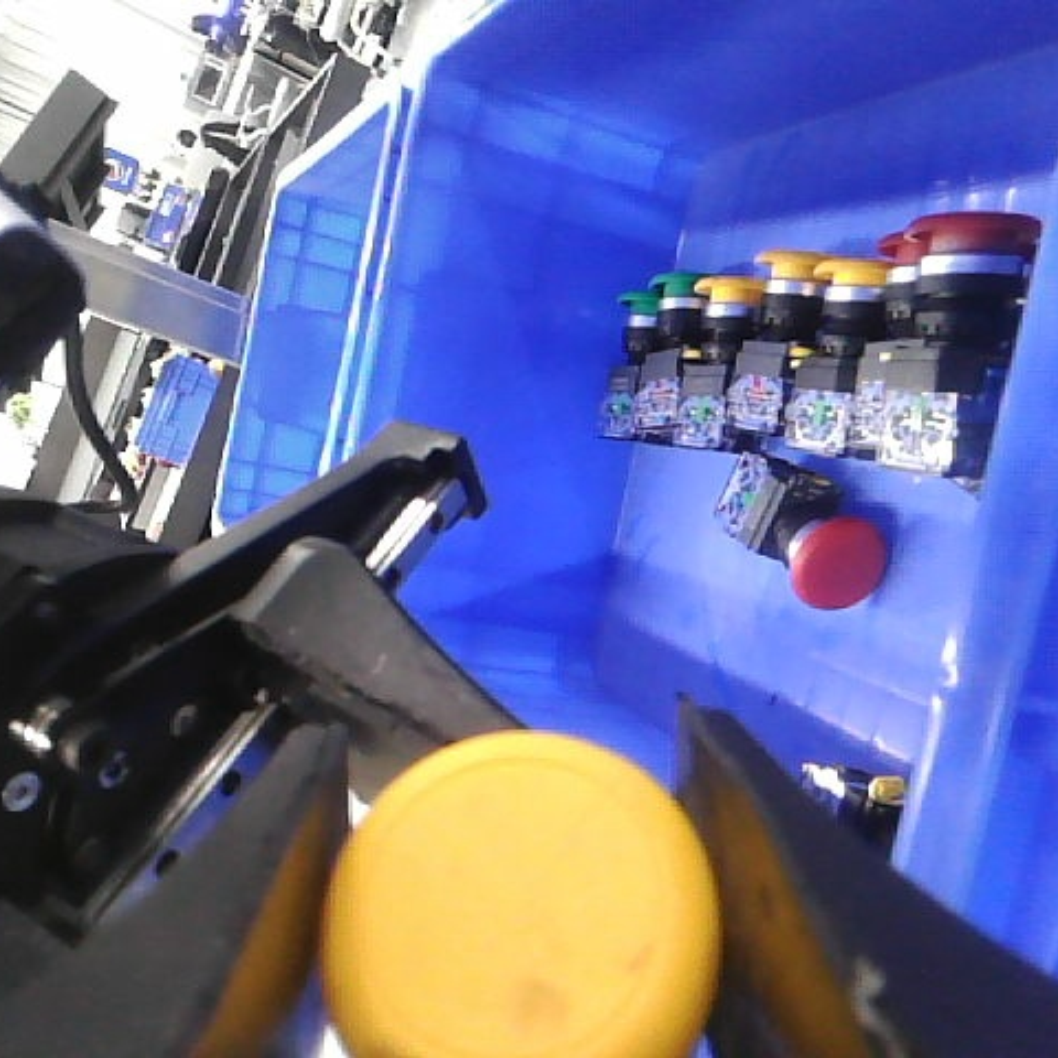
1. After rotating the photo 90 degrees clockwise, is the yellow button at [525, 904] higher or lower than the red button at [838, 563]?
higher
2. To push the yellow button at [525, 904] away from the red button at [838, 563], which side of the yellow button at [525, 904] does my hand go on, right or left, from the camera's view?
right
